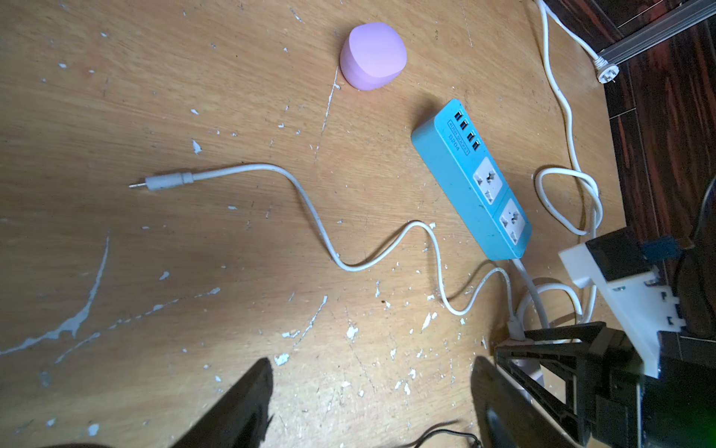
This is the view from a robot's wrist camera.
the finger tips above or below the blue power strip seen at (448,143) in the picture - below
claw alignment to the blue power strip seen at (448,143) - 0.07 meters to the right, then 0.05 meters up
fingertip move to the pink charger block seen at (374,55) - 0.01 meters to the right, then 0.11 meters up, then 0.17 meters forward
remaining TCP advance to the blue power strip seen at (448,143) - 0.17 meters
